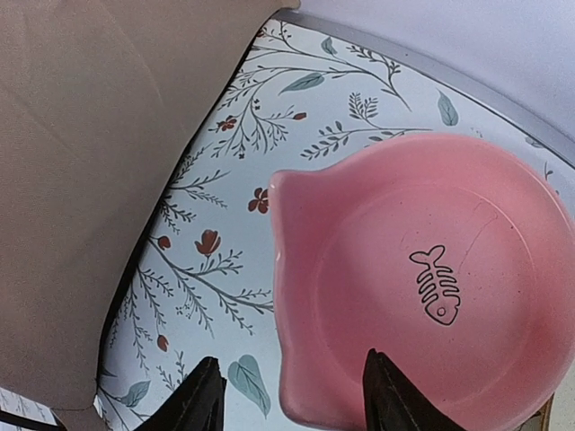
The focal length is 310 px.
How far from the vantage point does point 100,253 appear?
149 mm

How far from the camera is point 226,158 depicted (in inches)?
7.59

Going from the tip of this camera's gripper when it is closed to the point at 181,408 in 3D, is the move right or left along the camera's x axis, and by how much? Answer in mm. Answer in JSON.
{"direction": "left", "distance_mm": 28}

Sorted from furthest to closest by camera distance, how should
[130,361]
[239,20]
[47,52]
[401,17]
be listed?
[239,20], [401,17], [130,361], [47,52]

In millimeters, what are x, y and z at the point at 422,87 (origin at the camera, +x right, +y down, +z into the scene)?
(88, -84, 178)

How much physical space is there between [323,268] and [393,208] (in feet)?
0.131

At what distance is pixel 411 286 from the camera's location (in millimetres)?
117

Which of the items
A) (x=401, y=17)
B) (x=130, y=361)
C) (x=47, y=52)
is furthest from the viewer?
(x=401, y=17)

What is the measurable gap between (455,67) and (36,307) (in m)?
0.297

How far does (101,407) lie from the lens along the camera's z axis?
0.474 ft

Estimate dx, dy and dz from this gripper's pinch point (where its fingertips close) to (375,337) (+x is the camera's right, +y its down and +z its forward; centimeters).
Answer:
(3.3, -0.3, 1.9)

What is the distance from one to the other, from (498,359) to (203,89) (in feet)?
0.757

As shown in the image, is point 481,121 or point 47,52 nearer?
point 47,52

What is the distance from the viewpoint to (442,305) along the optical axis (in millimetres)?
112

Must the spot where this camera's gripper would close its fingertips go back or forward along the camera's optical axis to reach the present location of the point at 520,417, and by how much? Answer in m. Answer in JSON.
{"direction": "back", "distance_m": 0.023}

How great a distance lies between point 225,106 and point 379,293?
6.65 inches

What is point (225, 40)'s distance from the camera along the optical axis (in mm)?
207

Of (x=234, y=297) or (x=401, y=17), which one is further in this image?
(x=401, y=17)

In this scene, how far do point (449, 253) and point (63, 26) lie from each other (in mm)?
220

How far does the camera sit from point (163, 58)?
0.165 meters

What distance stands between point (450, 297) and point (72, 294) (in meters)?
0.186

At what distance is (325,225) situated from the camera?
127 millimetres

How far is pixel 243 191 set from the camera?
0.589ft

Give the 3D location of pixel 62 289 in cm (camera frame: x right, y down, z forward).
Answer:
(-12.0, 4.0, 12.8)

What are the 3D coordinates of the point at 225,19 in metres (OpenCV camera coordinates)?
(-0.050, -0.151, 0.201)

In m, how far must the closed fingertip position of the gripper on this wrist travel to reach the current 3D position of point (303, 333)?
0.016

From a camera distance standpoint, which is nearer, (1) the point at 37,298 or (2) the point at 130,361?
(1) the point at 37,298
